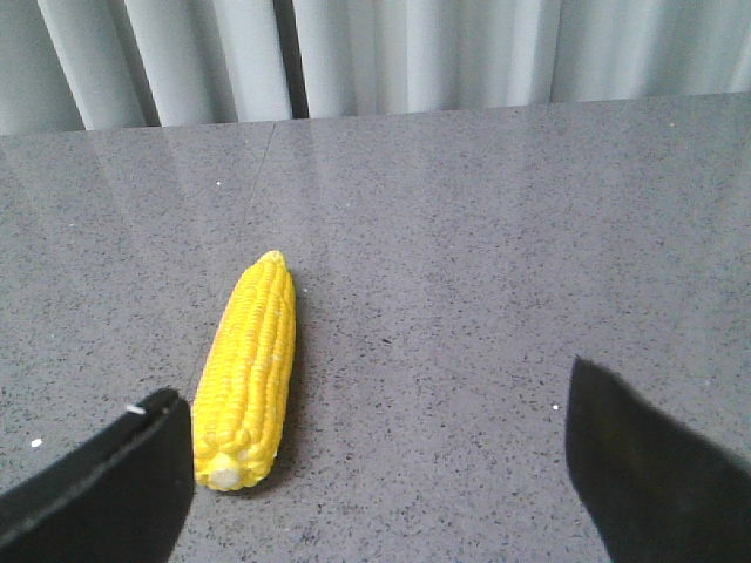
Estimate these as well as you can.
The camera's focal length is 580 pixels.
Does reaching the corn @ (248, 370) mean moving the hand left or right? left
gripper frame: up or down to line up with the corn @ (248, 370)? down
